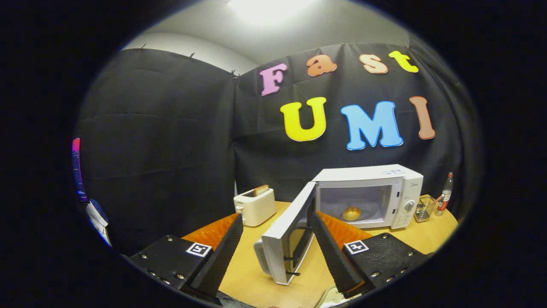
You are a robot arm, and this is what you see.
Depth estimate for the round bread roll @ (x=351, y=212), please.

0.436 m

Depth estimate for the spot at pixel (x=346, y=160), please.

0.739 m

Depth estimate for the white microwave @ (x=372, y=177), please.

0.371 m

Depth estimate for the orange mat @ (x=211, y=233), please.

0.096 m

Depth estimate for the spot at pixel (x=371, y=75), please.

0.579 m

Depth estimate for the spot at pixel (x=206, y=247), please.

0.067 m

